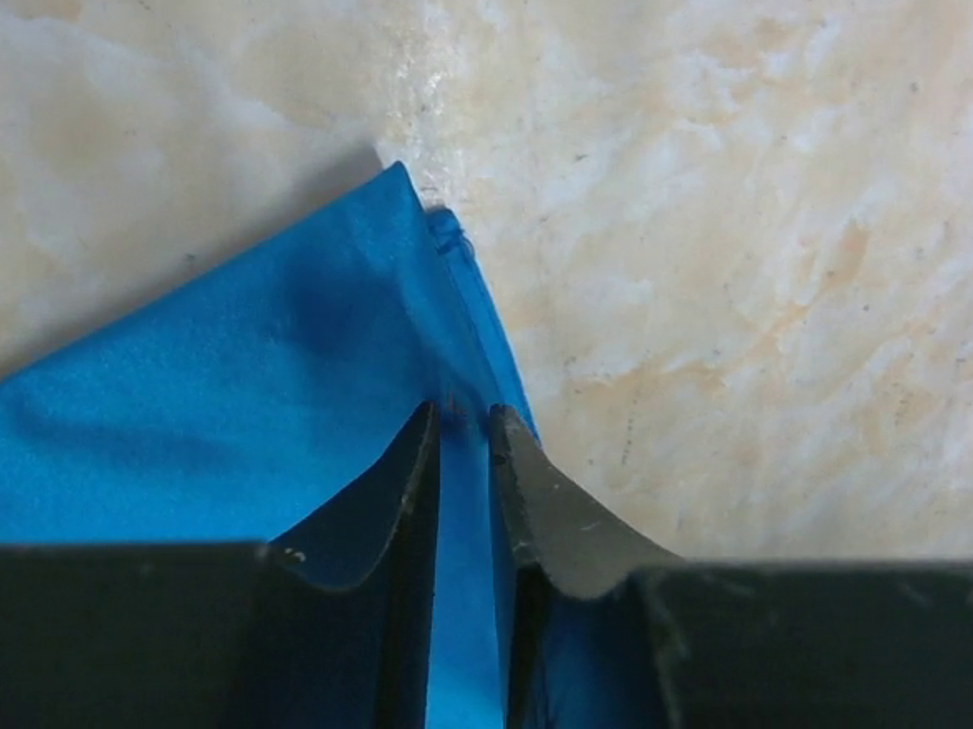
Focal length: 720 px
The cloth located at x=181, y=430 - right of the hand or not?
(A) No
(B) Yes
A
